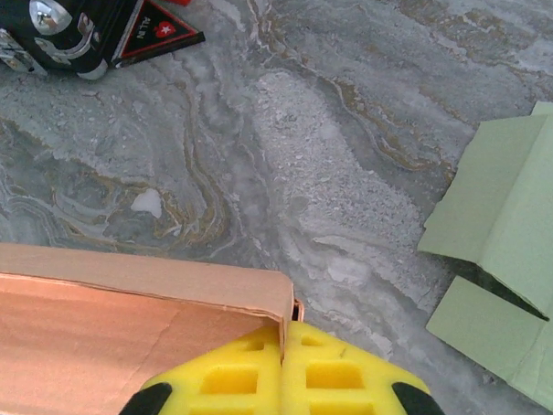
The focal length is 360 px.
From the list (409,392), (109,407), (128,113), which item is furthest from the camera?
(128,113)

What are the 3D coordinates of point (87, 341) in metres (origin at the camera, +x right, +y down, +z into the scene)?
(-0.058, 0.041, 0.109)

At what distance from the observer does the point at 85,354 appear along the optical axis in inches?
4.31

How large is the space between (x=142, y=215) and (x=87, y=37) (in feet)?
0.400

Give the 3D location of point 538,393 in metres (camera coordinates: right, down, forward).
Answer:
(0.127, 0.090, 0.170)

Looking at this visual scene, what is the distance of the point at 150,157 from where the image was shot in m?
0.243

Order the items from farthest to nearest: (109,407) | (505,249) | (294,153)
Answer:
(294,153) → (505,249) → (109,407)

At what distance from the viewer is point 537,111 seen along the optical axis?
0.228 metres

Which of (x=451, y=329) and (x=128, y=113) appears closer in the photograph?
(x=451, y=329)

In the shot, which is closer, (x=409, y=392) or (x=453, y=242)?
(x=409, y=392)

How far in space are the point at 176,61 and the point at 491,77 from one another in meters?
0.224

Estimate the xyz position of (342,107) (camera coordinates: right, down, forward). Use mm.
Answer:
(45, -68, 243)

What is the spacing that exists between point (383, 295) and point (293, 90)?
14.9 centimetres

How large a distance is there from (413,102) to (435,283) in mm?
120

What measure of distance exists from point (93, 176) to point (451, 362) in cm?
24.7

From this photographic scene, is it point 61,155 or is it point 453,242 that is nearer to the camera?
point 453,242

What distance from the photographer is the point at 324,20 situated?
26.8cm

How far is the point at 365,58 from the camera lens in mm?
255

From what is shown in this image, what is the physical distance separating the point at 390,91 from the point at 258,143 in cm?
9.8

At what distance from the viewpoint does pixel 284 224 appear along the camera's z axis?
22.0 cm

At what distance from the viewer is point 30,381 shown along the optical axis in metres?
0.111

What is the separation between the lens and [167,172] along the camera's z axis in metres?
0.238

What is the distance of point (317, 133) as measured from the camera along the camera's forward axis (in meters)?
0.238
